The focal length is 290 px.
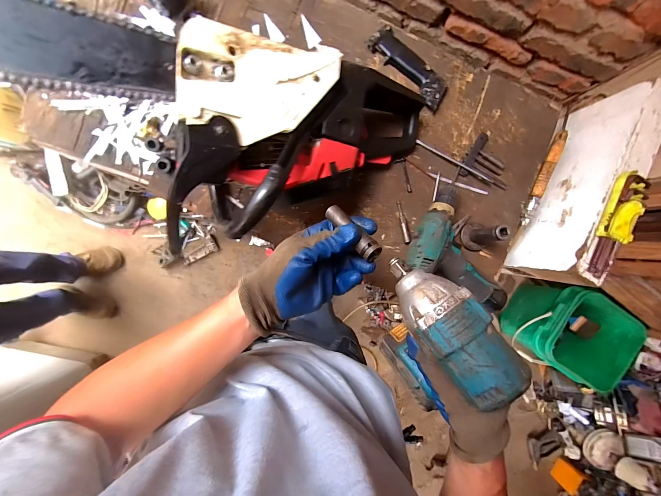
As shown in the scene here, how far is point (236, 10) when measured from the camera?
1.716ft

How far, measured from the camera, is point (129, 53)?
30.2 centimetres

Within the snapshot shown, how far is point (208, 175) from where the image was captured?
1.091 ft

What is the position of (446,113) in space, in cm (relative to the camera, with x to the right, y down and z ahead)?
(22.6, -26.1, 56.5)

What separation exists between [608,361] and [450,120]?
1.244 meters

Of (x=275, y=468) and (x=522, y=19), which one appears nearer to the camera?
(x=275, y=468)

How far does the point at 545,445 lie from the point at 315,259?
1.717 metres

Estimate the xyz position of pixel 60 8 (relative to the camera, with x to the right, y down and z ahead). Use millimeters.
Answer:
(-259, -229, 277)

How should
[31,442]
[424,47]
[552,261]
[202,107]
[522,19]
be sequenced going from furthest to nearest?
1. [522,19]
2. [424,47]
3. [552,261]
4. [202,107]
5. [31,442]

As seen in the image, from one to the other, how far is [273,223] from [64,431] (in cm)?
37.5

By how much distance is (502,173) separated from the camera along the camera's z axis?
22.28 inches

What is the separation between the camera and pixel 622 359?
110.6 cm

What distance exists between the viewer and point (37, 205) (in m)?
1.247

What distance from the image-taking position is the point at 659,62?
0.606m

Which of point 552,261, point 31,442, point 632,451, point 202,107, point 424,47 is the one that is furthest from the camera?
point 632,451

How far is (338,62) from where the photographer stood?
1.206ft

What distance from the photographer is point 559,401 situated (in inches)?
52.76

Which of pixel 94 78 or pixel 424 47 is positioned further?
pixel 424 47

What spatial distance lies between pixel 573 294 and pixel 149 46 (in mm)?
1403

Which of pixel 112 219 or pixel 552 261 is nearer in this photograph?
pixel 552 261

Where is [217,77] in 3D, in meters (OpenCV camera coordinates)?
(-0.128, -0.192, 0.327)

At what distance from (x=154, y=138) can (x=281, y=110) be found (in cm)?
29.9

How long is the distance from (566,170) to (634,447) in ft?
4.788
